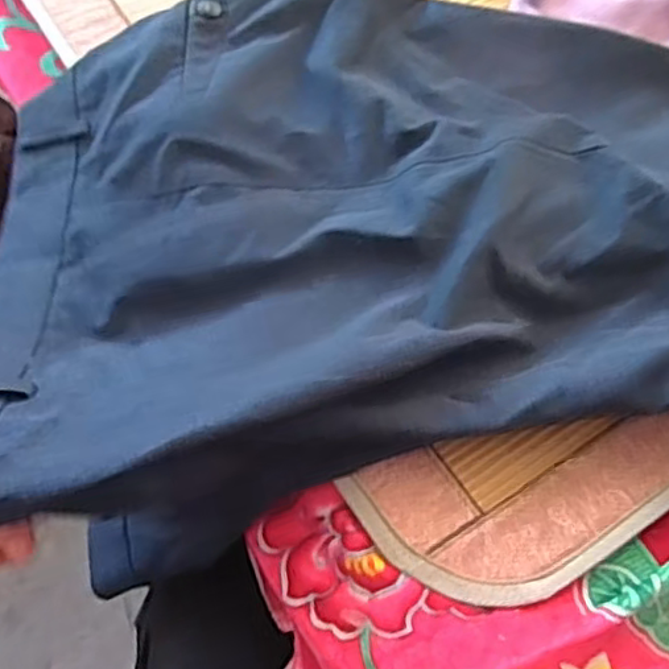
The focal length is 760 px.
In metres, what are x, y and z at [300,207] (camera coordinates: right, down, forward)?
(-0.018, -0.075, 0.458)

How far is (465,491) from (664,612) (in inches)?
4.69

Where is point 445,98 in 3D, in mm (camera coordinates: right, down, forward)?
(75, -156, 498)

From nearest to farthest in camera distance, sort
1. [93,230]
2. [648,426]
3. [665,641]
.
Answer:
[665,641] → [648,426] → [93,230]

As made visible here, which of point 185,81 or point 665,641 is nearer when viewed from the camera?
point 665,641

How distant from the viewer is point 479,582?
378mm

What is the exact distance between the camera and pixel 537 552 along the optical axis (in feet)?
1.252

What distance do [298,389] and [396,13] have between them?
29.9 cm

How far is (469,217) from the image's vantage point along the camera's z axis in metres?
0.431

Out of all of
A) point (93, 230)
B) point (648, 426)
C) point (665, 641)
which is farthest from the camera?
point (93, 230)

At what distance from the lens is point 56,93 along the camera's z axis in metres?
0.520

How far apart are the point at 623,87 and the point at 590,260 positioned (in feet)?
0.503

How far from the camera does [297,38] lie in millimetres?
502

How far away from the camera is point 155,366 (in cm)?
41.7

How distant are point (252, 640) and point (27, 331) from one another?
219 millimetres

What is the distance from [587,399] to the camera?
0.382 metres

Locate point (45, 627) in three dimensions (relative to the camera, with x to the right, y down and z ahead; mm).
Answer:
(-312, 326, 907)

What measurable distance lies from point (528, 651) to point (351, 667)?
0.088 metres

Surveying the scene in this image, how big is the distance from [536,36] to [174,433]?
14.46 inches

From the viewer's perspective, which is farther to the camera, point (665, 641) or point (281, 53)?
point (281, 53)

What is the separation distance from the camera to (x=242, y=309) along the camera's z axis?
1.447 ft

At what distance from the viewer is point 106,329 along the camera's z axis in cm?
44.3
